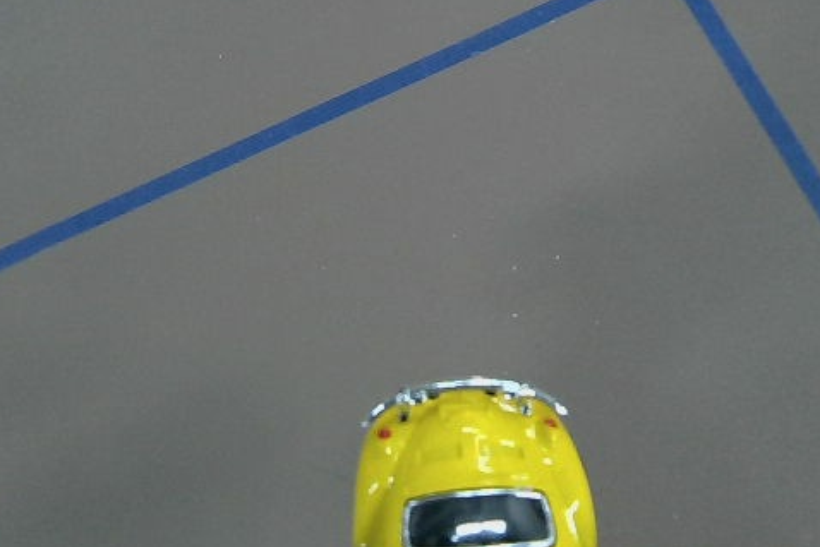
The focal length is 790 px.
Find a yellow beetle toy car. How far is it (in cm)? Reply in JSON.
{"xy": [458, 482], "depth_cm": 14.2}
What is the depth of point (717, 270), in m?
0.334
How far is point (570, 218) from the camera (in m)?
0.348
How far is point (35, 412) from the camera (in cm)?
35.3
